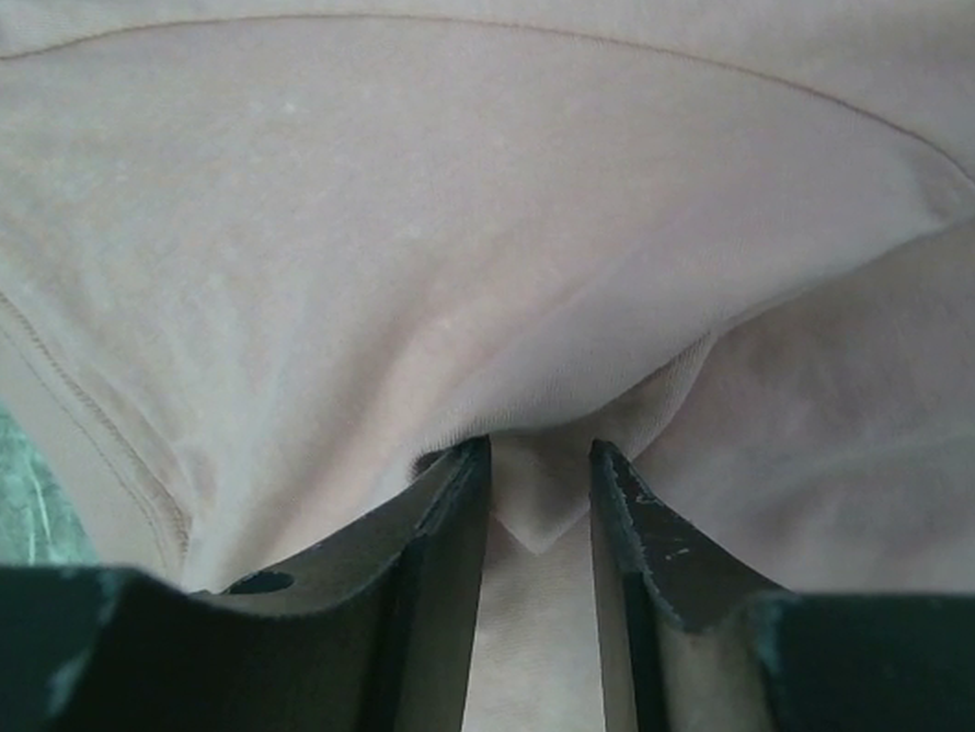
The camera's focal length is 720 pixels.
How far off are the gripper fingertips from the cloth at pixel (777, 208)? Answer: Around 67 mm
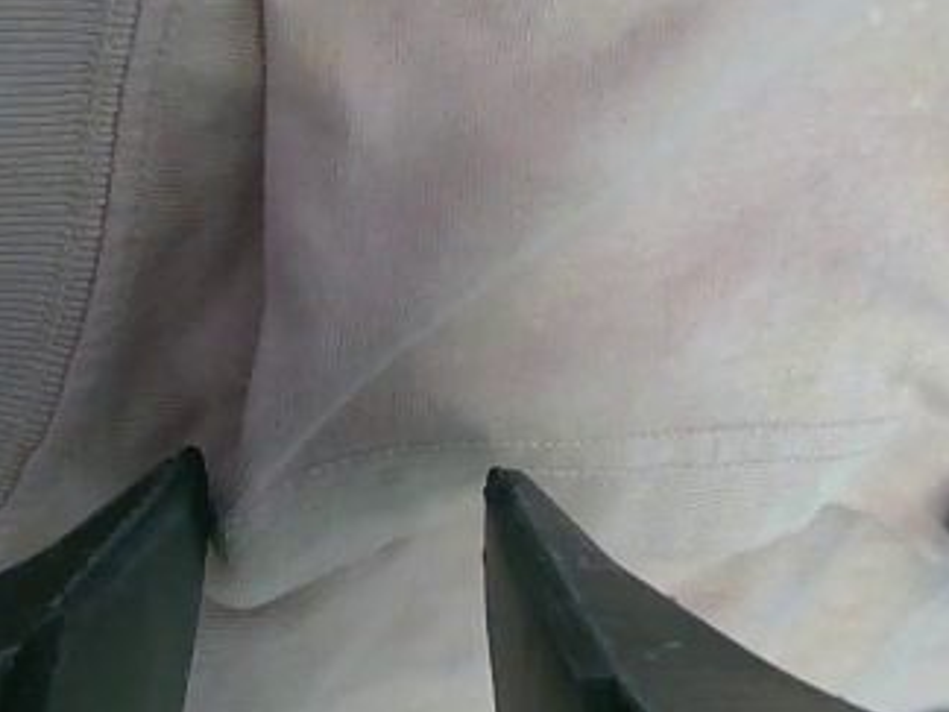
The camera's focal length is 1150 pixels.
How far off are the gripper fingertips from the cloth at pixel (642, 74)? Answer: Around 65 mm
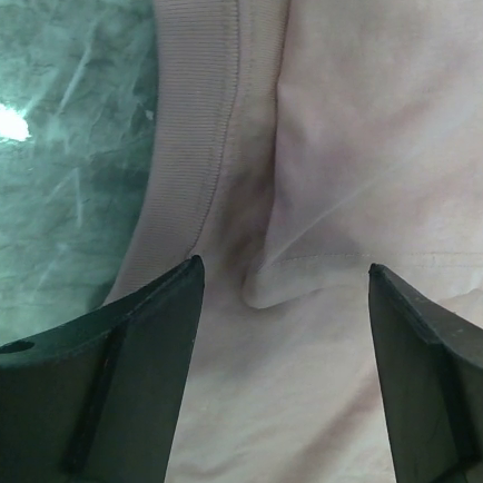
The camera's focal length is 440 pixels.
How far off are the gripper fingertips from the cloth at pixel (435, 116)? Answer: Around 78 mm
